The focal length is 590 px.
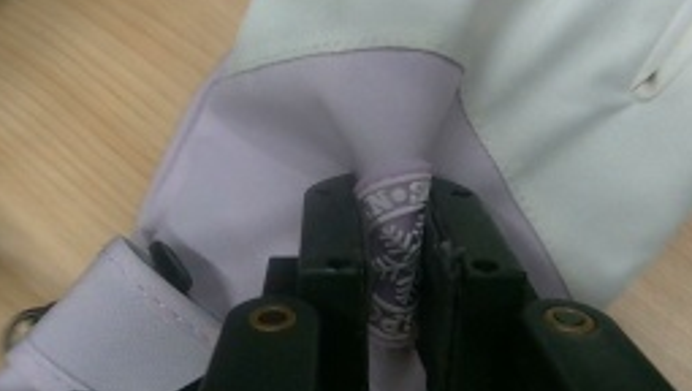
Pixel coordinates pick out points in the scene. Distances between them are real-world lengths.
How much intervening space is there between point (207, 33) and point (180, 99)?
3.1 centimetres

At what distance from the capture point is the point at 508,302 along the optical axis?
76 mm

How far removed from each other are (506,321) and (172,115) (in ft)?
0.59

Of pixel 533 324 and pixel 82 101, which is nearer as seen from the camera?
pixel 533 324

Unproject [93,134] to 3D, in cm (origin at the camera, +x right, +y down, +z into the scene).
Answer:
(-9.7, -2.4, 22.4)

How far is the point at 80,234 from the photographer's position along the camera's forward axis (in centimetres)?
21.2

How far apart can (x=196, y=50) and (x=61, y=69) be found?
55 millimetres

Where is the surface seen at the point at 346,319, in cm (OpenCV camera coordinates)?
(0.0, 1.6, 7.6)

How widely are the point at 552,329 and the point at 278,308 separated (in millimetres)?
32

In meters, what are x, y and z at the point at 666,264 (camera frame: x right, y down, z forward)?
(0.113, 0.024, 0.210)

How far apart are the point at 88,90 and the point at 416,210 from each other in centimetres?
18.0

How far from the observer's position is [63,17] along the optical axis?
24.0 cm

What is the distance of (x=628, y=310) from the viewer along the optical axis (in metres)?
0.20

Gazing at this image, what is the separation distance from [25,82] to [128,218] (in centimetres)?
7.4

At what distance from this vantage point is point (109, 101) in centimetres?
22.9

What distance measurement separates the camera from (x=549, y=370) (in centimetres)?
6.3

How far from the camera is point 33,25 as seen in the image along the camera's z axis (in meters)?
0.24

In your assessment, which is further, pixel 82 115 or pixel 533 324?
pixel 82 115

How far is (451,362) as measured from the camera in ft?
0.26

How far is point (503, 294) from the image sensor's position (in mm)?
76
